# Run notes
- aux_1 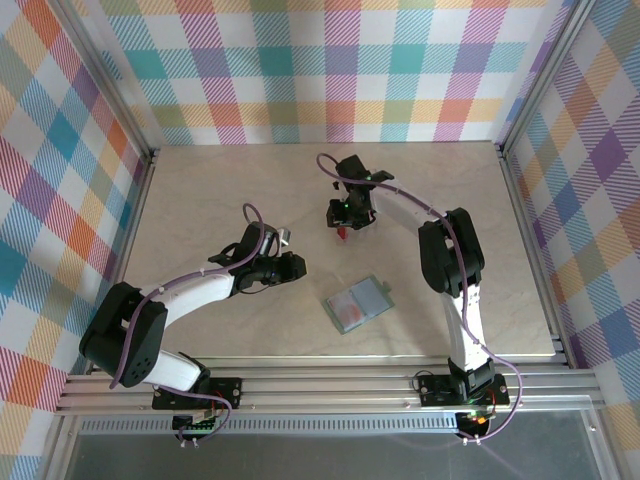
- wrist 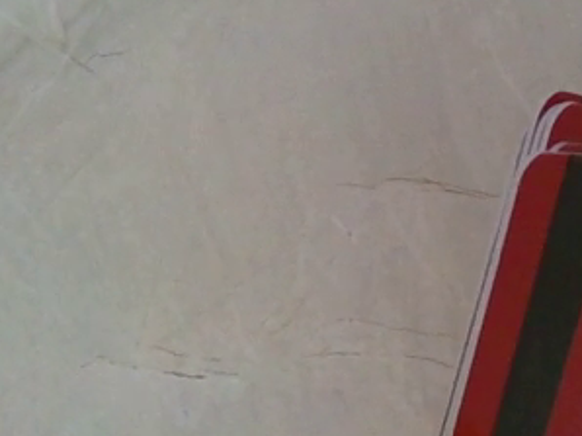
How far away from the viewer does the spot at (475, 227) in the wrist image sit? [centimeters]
12.9 centimetres.
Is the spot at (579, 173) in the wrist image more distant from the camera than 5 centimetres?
Yes.
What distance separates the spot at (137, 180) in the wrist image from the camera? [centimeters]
16.2 centimetres.
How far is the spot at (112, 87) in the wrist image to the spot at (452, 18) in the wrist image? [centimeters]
7.1 centimetres.
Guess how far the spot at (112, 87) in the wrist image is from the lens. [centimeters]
16.1 centimetres.
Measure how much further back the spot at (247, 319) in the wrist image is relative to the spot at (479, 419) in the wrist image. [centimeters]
6.9 centimetres.
